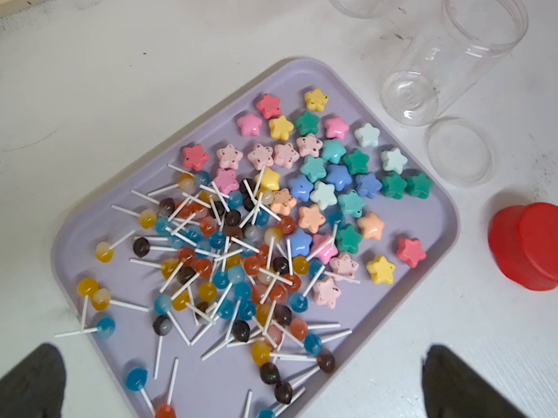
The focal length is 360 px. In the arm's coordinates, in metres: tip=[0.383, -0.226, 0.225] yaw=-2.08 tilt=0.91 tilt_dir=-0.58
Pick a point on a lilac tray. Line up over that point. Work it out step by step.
Lilac tray: at (215, 382)
Going straight down, the gripper lands at: (221, 348)
Gap right in the picture ≈ -0.004 m
Gap up in the picture ≈ -0.022 m
Picture right, in the arm's axes = (cos(yaw), sin(yaw)) = (cos(-2.08), sin(-2.08)) = (-0.487, -0.873)
Picture up, in the arm's axes = (-sin(yaw), cos(yaw)) = (0.873, -0.487)
Move = gap right × picture right + gap up × picture up = -0.004 × (-0.487, -0.873) + (-0.022) × (0.873, -0.487) = (-0.017, 0.014) m
Target = tip + move = (0.383, -0.226) + (-0.017, 0.014) = (0.366, -0.212) m
Distance to move = √((-0.017)² + 0.014²) = 0.022 m
Lined up before moving (within 0.02 m)? 0.022 ≥ 0.02, so no
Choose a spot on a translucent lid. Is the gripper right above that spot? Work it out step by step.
Translucent lid: at (462, 150)
Going straight down, the gripper lands at: (221, 348)
Gap right in the picture ≈ 0.237 m
Gap up in the picture ≈ 0.166 m
Picture right, in the arm's axes = (cos(yaw), sin(yaw)) = (cos(-2.08), sin(-2.08)) = (-0.487, -0.873)
Picture up, in the arm's axes = (-sin(yaw), cos(yaw)) = (0.873, -0.487)
Move = gap right × picture right + gap up × picture up = 0.237 × (-0.487, -0.873) + 0.166 × (0.873, -0.487) = (0.029, -0.288) m
Target = tip + move = (0.383, -0.226) + (0.029, -0.288) = (0.412, -0.514) m
Distance to move = √(0.029² + (-0.288)²) = 0.289 m
Lined up (within 0.02 m)? 0.289 ≥ 0.02, so no
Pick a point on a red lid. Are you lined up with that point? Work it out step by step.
Red lid: at (551, 237)
Going straight down, the gripper lands at: (221, 348)
Gap right in the picture ≈ 0.277 m
Gap up in the picture ≈ 0.078 m
Picture right, in the arm's axes = (cos(yaw), sin(yaw)) = (cos(-2.08), sin(-2.08)) = (-0.487, -0.873)
Picture up, in the arm's axes = (-sin(yaw), cos(yaw)) = (0.873, -0.487)
Move = gap right × picture right + gap up × picture up = 0.277 × (-0.487, -0.873) + 0.078 × (0.873, -0.487) = (-0.067, -0.280) m
Target = tip + move = (0.383, -0.226) + (-0.067, -0.280) = (0.316, -0.506) m
Distance to move = √((-0.067)² + (-0.280)²) = 0.288 m
Lined up (within 0.02 m)? 0.288 ≥ 0.02, so no
